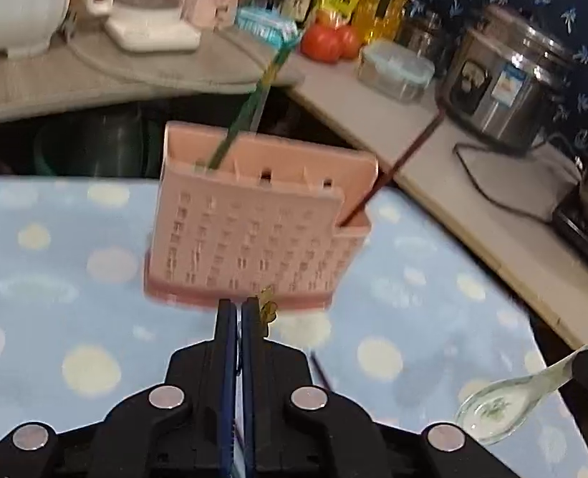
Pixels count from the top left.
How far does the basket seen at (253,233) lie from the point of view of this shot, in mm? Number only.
349
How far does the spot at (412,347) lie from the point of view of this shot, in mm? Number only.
439
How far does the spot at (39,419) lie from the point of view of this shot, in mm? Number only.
265
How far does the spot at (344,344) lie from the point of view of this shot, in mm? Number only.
417
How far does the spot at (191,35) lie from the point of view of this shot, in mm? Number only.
648
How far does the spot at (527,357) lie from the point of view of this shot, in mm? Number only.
482
